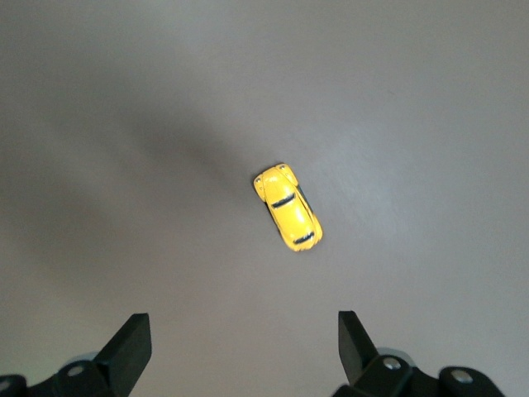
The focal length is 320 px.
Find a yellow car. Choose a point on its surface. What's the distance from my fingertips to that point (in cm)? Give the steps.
Where the fingertips would meet: pixel (245, 316), depth ~ 16.4 cm
Yellow car: pixel (276, 185), depth ~ 33.7 cm
Forward = object depth - fingertip depth = 33.7 - 16.4 = 17.3 cm
Right of the fingertips ~ 2.1 cm
Down from the fingertips ~ -7.5 cm
Straight-line distance = sqrt(forward**2 + right**2 + down**2) = sqrt(17.3**2 + 2.1**2 + (-7.5)**2) = 19.0 cm
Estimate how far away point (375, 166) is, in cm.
36.8
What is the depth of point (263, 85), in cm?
35.9
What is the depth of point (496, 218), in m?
0.371
